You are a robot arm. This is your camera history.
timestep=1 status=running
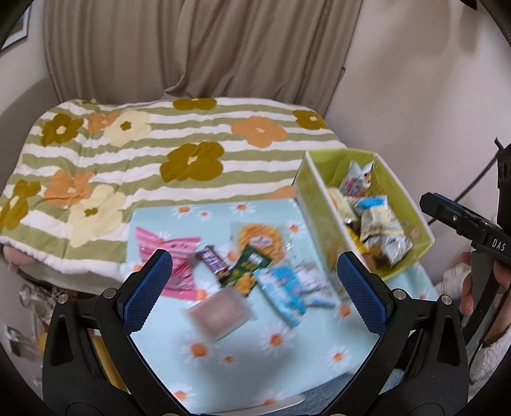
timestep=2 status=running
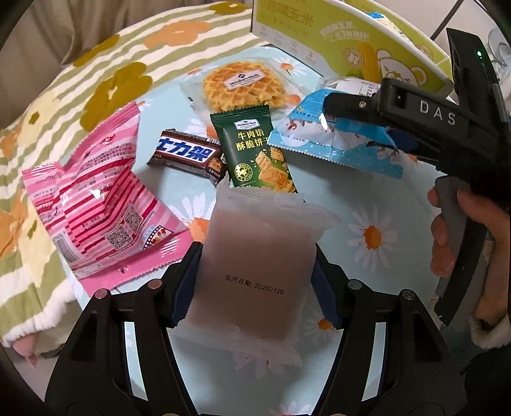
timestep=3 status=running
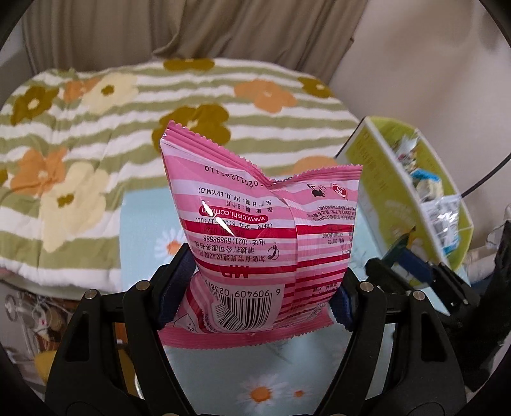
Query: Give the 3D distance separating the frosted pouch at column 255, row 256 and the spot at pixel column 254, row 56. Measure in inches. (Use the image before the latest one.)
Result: 11.1 inches.
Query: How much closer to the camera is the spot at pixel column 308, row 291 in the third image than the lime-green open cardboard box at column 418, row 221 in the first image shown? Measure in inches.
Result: 11.3 inches.
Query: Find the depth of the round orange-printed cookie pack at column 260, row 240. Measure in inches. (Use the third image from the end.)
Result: 14.6 inches.
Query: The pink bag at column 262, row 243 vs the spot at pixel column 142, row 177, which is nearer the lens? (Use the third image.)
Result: The pink bag at column 262, row 243.
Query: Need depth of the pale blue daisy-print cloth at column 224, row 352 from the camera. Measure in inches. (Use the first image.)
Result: 9.7 inches.
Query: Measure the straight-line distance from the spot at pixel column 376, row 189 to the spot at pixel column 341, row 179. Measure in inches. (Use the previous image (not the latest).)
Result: 1.7 inches.
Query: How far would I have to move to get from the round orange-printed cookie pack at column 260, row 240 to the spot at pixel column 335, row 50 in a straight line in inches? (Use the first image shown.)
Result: 56.5 inches.
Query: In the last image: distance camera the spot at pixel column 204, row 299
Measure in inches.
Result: 2.7 inches.
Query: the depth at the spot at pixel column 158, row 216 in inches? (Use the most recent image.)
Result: 9.4 inches.
